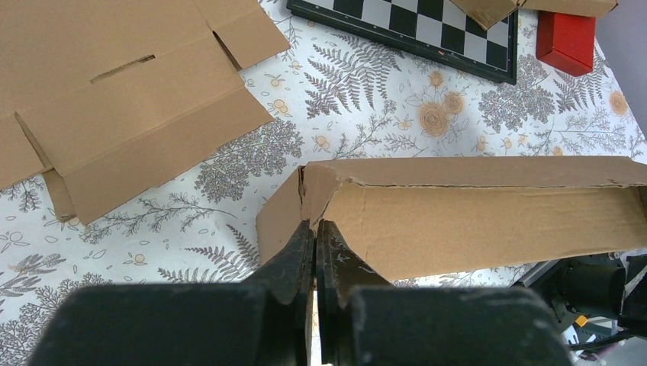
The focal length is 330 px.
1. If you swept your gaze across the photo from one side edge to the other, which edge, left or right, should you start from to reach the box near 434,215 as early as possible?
right
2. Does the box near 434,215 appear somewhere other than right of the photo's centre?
no
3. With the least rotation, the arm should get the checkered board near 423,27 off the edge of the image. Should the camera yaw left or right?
left
